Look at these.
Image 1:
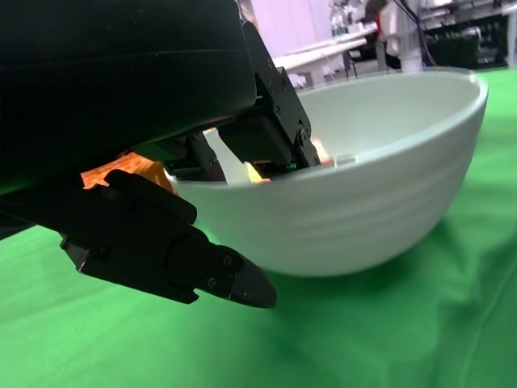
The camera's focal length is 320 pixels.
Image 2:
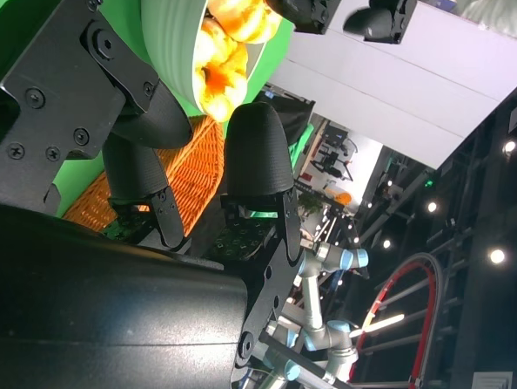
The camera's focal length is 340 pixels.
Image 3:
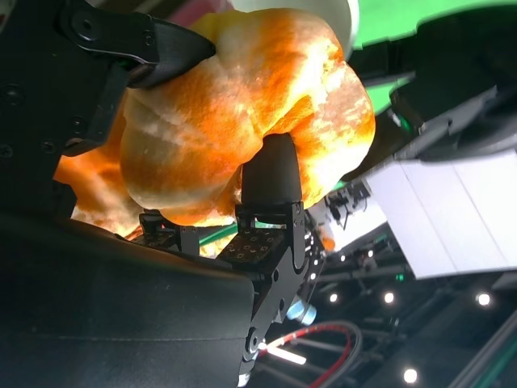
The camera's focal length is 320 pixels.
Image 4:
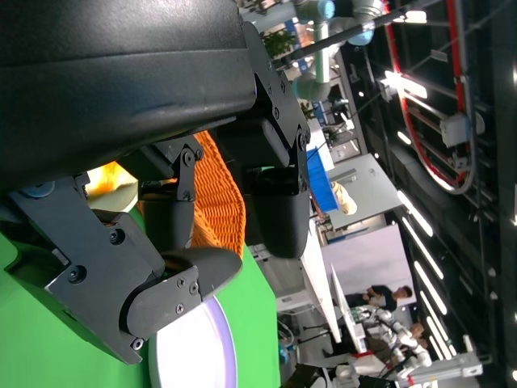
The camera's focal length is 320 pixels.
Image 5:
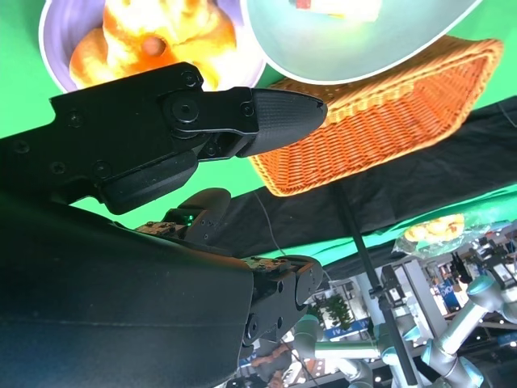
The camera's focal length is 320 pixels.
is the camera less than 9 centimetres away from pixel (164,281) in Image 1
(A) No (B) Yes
(A)
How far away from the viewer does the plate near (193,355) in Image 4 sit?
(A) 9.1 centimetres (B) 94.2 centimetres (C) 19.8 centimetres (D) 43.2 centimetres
(D)
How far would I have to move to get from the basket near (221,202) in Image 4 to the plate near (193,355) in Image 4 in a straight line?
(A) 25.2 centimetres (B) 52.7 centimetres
(A)
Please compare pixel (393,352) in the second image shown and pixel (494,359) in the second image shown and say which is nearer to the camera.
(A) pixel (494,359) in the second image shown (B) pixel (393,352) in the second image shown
(A)
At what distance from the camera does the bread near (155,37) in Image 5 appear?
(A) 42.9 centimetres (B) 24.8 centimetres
(B)
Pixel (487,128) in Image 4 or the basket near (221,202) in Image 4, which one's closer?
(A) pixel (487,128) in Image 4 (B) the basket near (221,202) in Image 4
(B)
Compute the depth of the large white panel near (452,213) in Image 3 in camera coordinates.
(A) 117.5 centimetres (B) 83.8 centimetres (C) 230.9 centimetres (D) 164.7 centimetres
(C)
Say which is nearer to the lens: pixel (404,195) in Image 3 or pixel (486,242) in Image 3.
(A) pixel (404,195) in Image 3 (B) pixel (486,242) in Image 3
(B)
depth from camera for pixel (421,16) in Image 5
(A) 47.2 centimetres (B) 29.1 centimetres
(B)
